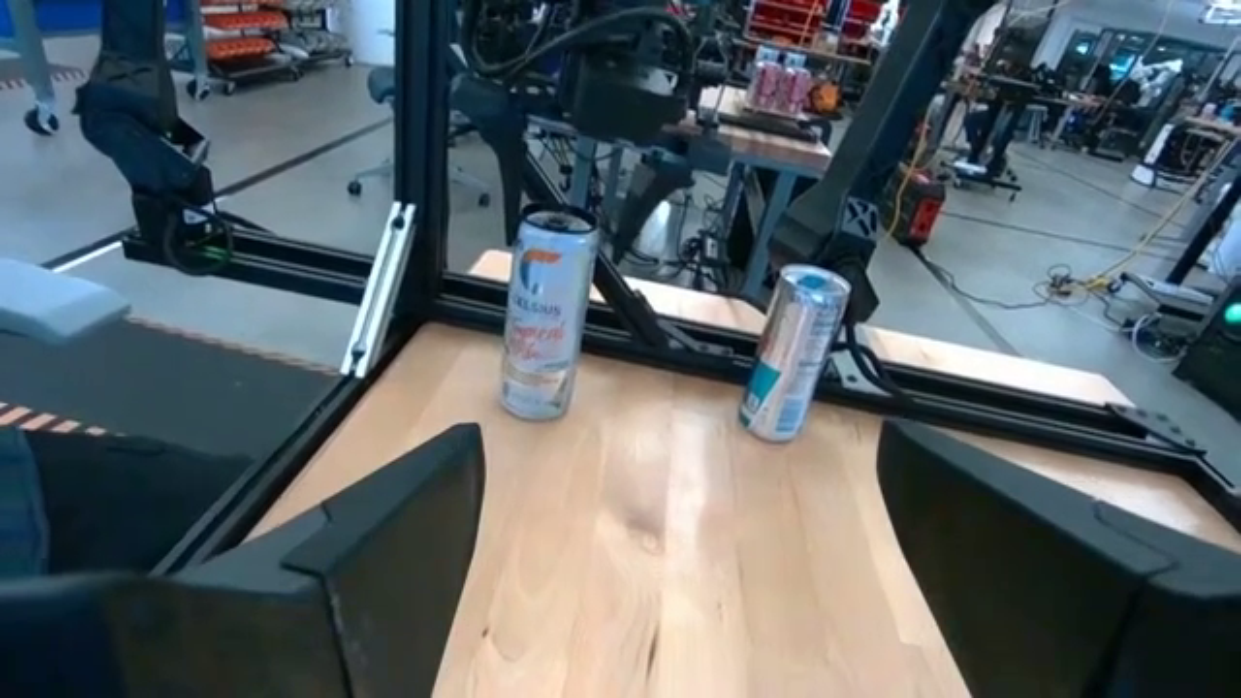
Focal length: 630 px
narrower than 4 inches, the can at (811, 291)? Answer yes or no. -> yes
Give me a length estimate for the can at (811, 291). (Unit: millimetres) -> 141 millimetres
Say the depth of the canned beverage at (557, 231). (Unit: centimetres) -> 42 centimetres
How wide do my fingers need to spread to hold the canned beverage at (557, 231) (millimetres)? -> 54 millimetres
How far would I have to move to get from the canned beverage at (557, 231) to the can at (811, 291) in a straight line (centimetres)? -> 19 centimetres
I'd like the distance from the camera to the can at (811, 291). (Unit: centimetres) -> 46 centimetres
